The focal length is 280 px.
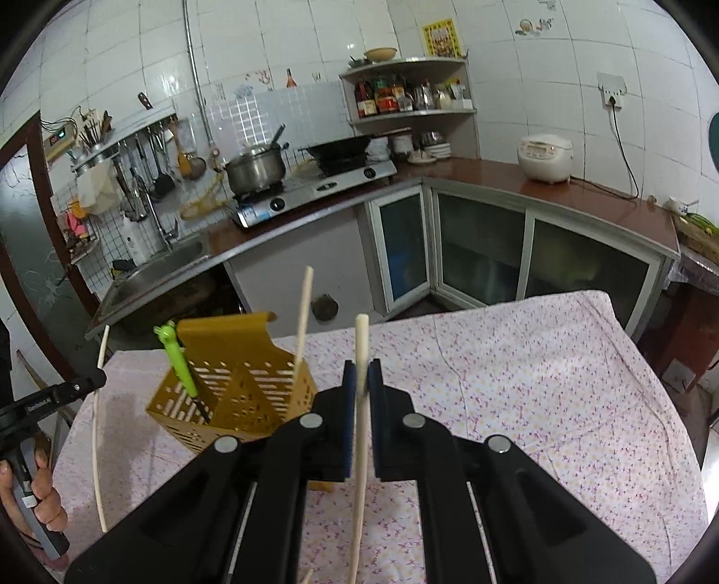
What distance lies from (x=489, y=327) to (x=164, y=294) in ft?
3.284

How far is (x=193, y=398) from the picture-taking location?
24.4 centimetres

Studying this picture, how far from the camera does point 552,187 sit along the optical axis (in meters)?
0.853

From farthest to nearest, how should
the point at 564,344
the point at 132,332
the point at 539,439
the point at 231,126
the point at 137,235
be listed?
the point at 231,126 → the point at 137,235 → the point at 132,332 → the point at 564,344 → the point at 539,439

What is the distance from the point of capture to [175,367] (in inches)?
9.09

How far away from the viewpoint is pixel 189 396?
243mm

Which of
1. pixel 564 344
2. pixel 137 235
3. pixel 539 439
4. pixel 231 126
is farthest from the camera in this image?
pixel 231 126

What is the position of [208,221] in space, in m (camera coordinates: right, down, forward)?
(-0.780, -0.379, 1.241)

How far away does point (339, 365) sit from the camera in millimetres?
369

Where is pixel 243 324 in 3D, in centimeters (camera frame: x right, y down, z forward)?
(-9.6, 2.4, 21.4)

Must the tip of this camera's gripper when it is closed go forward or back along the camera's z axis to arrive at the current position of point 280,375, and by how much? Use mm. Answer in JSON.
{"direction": "forward", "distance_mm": 109}

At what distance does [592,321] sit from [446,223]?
100.5 cm

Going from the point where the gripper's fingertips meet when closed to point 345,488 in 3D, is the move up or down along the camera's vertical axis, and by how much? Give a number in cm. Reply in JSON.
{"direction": "down", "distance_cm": 15.9}

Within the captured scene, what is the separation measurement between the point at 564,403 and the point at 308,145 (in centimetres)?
160.1

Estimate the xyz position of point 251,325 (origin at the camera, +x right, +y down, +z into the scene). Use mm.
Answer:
(-88, 25, 212)

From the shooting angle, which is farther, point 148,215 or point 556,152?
point 148,215

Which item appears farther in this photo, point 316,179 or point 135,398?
point 316,179

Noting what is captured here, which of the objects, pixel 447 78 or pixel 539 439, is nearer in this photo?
pixel 539 439

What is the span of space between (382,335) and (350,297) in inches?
36.42

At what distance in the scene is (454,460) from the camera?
57 millimetres

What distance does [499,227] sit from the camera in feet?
3.263

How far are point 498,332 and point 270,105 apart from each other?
1496 mm

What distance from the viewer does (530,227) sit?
0.834 m

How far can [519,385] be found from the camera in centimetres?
28.3

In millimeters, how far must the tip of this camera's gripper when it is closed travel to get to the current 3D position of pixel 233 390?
163

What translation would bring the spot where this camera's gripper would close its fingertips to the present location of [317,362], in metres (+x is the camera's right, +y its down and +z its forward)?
(-0.062, 0.059, 0.252)

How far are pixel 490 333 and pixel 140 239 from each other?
1.468m
